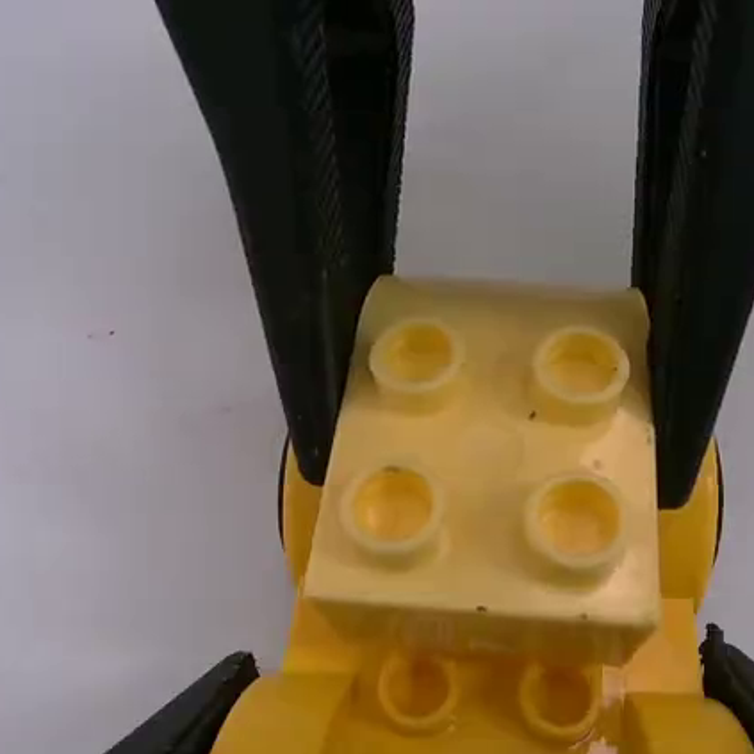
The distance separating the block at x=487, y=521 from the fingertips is 36 millimeters.
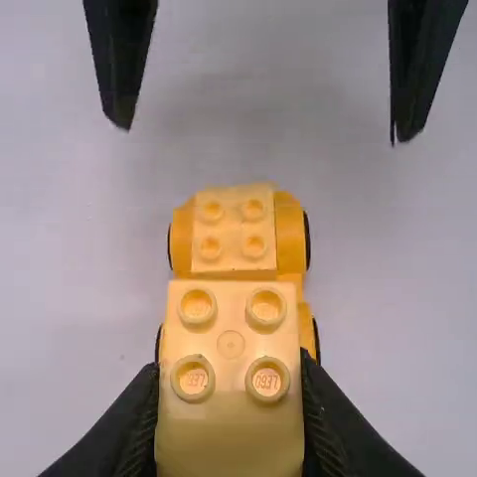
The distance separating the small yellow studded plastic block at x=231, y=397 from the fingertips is 11 millimeters.
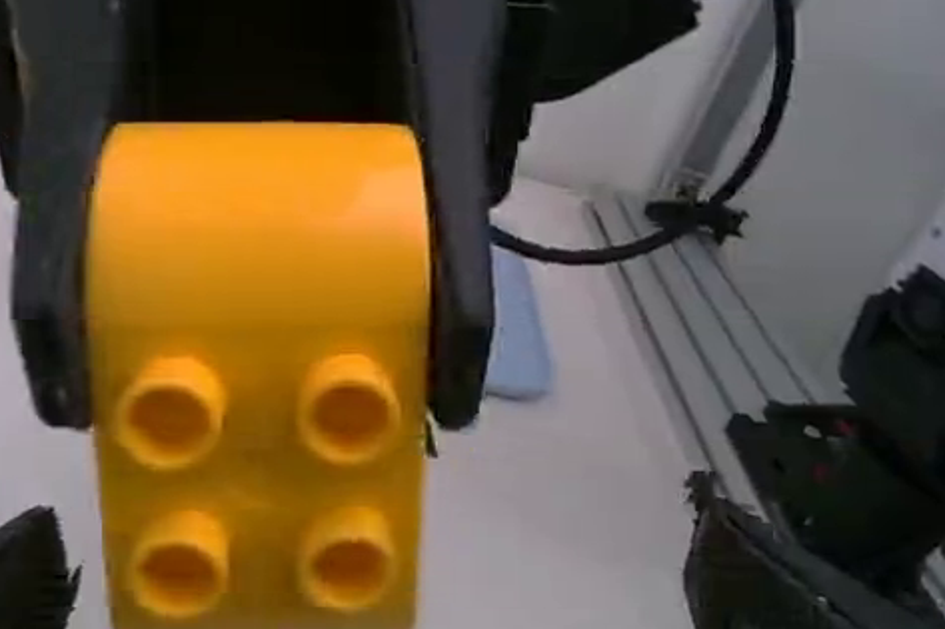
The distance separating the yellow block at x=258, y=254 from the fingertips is 43 millimeters.
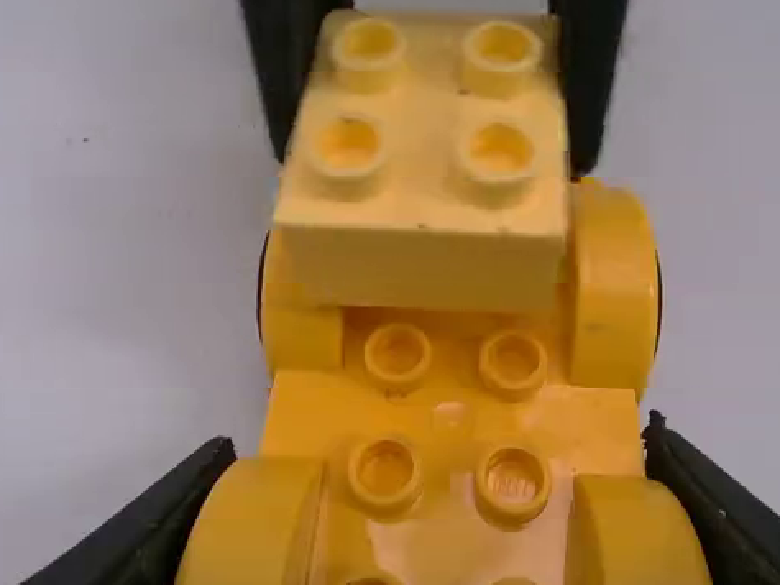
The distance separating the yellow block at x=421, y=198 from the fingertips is 44 millimeters.
